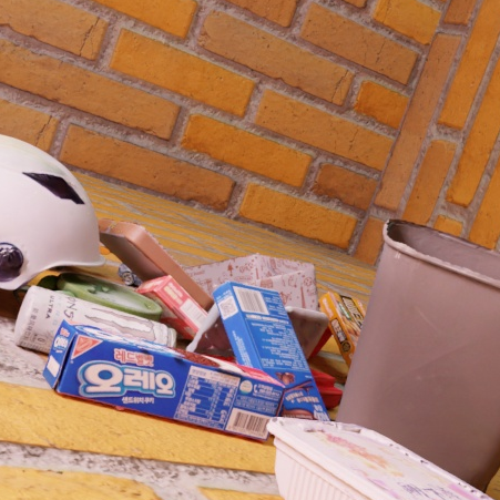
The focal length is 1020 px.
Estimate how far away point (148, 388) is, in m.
0.87
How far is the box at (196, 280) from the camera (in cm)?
122.6
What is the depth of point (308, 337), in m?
1.06
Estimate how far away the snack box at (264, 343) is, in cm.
100.8
